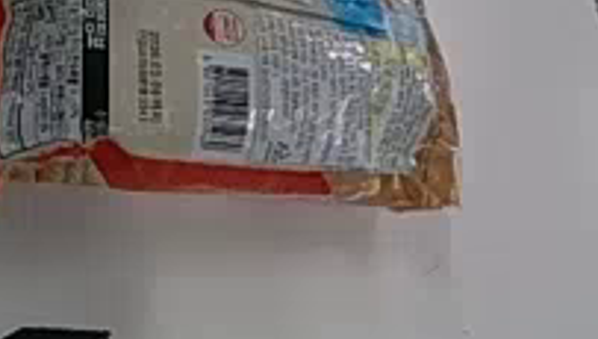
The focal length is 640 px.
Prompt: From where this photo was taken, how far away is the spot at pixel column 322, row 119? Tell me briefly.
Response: Roughly 25.1 centimetres.

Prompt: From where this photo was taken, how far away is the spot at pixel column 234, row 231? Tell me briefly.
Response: Roughly 27.6 centimetres.

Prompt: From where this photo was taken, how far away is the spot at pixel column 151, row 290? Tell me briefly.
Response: Roughly 25.1 centimetres.

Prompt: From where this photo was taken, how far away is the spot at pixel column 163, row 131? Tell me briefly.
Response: Roughly 21.9 centimetres.

